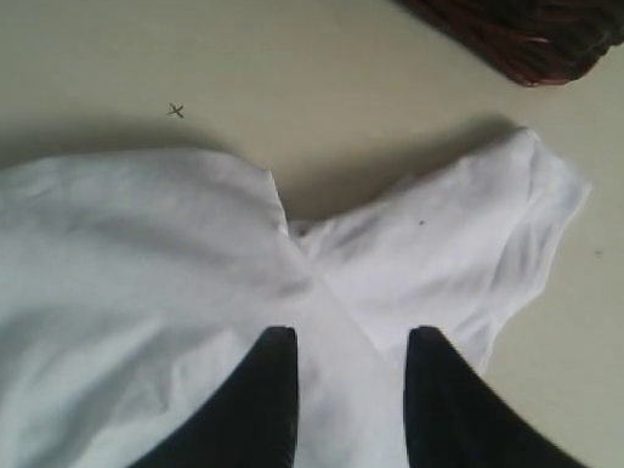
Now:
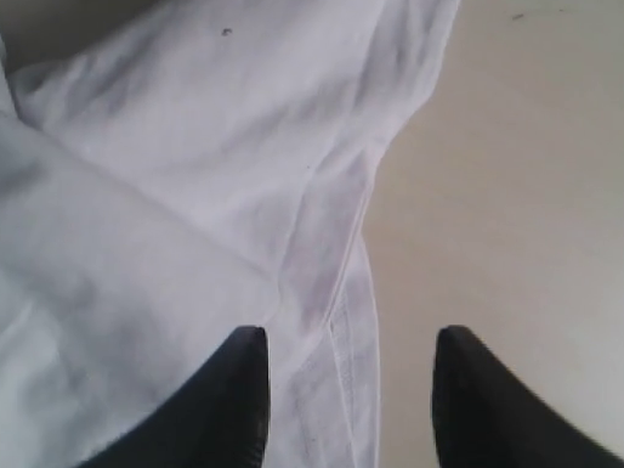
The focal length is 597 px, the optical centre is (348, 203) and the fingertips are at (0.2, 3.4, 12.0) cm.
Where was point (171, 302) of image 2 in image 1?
[359, 399]
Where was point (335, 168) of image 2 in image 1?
[468, 331]
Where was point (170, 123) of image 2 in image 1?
[377, 273]
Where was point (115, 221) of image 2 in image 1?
[339, 330]
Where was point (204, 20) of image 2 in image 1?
[410, 213]
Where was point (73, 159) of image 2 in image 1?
[323, 283]
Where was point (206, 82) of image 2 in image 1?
[404, 251]
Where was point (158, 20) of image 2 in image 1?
[382, 207]
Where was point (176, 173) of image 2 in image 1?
[372, 308]
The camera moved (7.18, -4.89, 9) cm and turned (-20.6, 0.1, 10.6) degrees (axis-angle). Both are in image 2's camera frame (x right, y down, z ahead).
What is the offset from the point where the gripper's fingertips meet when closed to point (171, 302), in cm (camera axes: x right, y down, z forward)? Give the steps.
Same point in image 1: (359, 399)
Lens distortion: small
With the camera's turn undone = (359, 399) rotated by (20.6, -0.1, -10.6) degrees = (372, 174)
Parallax in x = 372 - 171 = 201 px
Pixels from centre = 372 - 348 = 24 px
Depth = (focal length · move right - pixels from centre · move ahead) / parallax = (597 · 7.18 - 24 · 9) / 201 = (4286.46 - 216) / 201 = 4070.46 / 201 = 20.3 cm
Right of the camera = (x - centre x) · depth / focal length = (171 - 348) · 20.3 / 597 = -6.0 cm
Down from the camera = (y - centre y) · depth / focal length = (302 - 203) · 20.3 / 597 = 3.4 cm
Offset = (right, down, depth) - fingertips = (-6.0, 3.4, 20.3) - (0.2, 3.4, 12.0) = (-6.2, 0.0, 8.3) cm
Between the fingers? no
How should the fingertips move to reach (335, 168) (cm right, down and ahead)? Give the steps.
Same point in image 1: (468, 331)
Lens distortion: small
With the camera's turn undone = (468, 331) rotated by (20.6, -0.1, -10.6) degrees = (468, 91)
Parallax in x = 468 - 335 = 133 px
Pixels from centre = 468 - 348 = 120 px
Depth = (focal length · move right - pixels from centre · move ahead) / parallax = (597 · 7.18 - 120 · 9) / 133 = (4286.46 - 1080) / 133 = 3206.46 / 133 = 24.1 cm
Right of the camera = (x - centre x) · depth / focal length = (335 - 348) · 24.1 / 597 = -0.5 cm
Down from the camera = (y - centre y) · depth / focal length = (168 - 203) · 24.1 / 597 = -1.4 cm
Offset = (right, down, depth) - fingertips = (-0.5, -1.4, 24.1) - (0.2, 3.4, 12.0) = (-0.7, -4.8, 12.1) cm
Between the fingers? no
